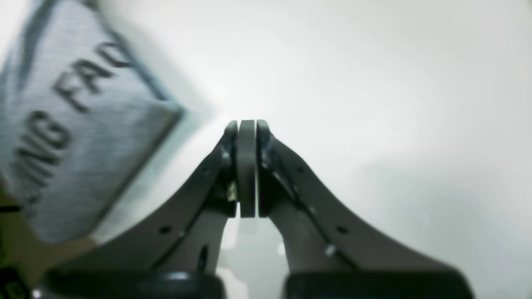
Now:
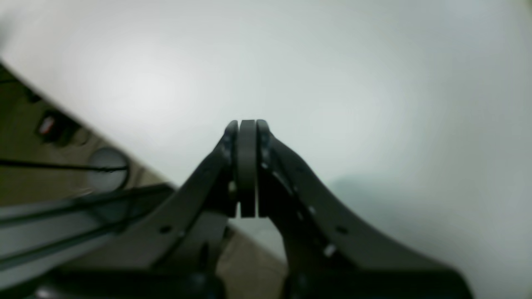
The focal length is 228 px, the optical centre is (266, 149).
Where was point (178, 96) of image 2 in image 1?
hidden
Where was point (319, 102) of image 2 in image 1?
[270, 248]
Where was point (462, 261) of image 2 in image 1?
out of view
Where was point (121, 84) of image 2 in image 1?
[118, 214]
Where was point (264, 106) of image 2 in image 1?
[224, 246]
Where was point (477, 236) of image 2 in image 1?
out of view
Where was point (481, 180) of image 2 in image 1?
out of view
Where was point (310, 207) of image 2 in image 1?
on the gripper
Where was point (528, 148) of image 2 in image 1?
out of view
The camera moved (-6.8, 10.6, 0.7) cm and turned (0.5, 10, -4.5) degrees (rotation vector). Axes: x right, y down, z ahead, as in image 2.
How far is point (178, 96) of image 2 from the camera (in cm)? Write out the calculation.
Same point in image 1: hidden, so can't triangulate
Estimated depth ≈ 17.8 cm
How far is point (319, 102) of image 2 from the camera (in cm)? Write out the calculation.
Same point in image 1: (270, 248)
Lens distortion: small
Corrected for the turn = (270, 248) rotated by (-0.5, -10, 4.5) degrees = (222, 250)
Parallax in y = 250 - 102 = 148 px
Pixels from centre = 250 - 149 = 101 px
Depth = (focal length * move down - pixels from centre * move ahead) / parallax = (228 * 10.6 - 101 * 0.7) / 148 = (2416.8 - 70.7) / 148 = 2346.1 / 148 = 15.9 cm
